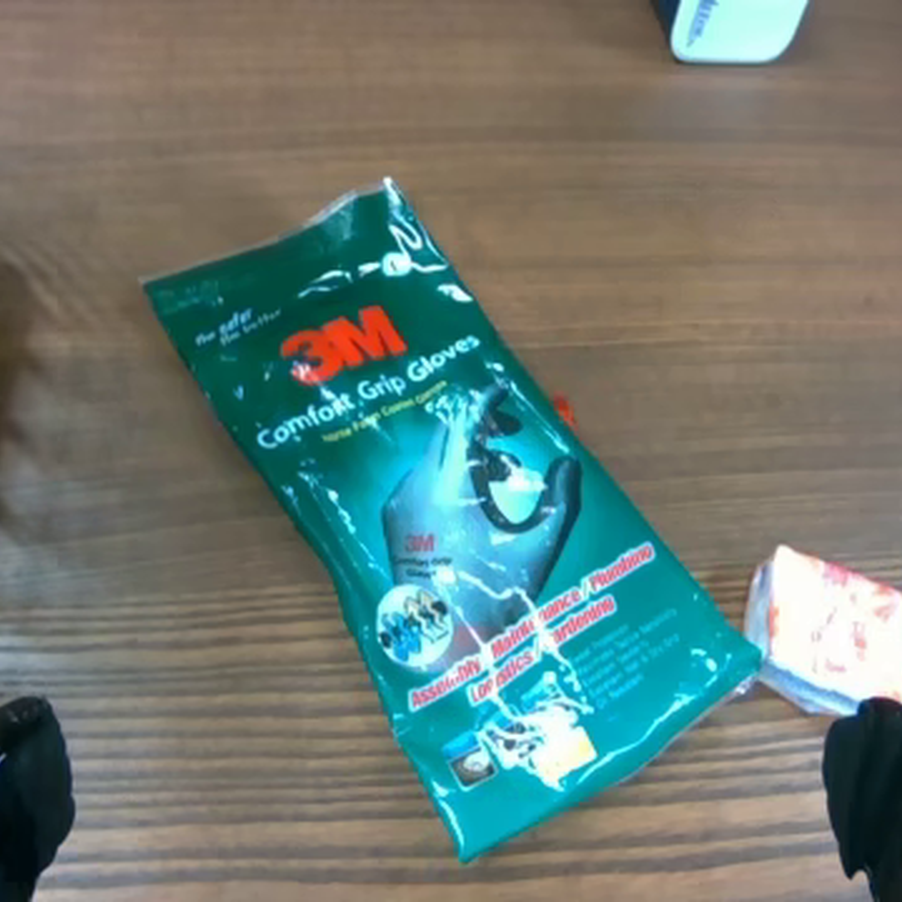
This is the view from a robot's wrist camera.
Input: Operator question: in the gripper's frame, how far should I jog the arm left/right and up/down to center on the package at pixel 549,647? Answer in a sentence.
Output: The in-plane displacement from the gripper axis to the package at pixel 549,647 amounts to 3.5 centimetres to the right and 13.3 centimetres down.
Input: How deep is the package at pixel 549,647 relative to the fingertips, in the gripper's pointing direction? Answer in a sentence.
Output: To be level with the package at pixel 549,647, the gripper must still advance 17.8 centimetres.
